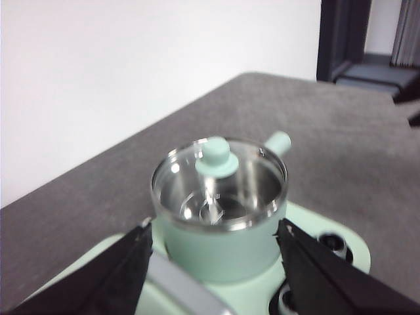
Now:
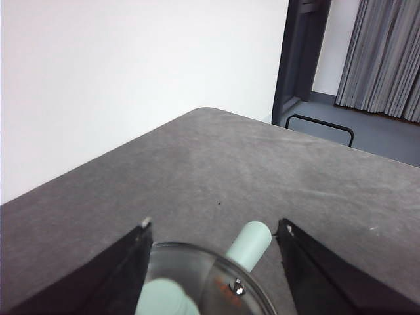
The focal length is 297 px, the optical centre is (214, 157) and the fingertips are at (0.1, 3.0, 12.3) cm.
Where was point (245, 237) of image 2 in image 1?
[274, 137]
